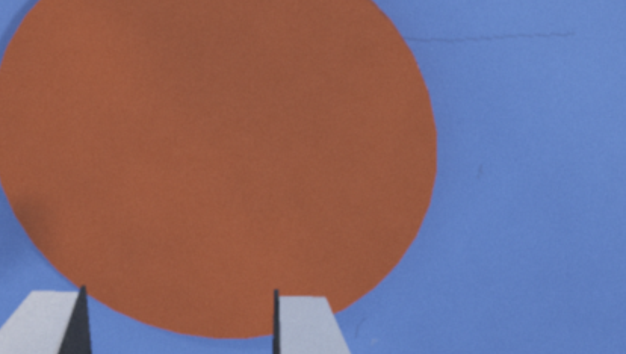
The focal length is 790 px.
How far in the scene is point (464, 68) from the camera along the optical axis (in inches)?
6.06

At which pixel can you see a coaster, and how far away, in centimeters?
(213, 132), 15.8 centimeters

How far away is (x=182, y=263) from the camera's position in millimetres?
174

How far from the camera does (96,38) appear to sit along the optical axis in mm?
149

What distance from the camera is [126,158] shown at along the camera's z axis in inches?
6.35
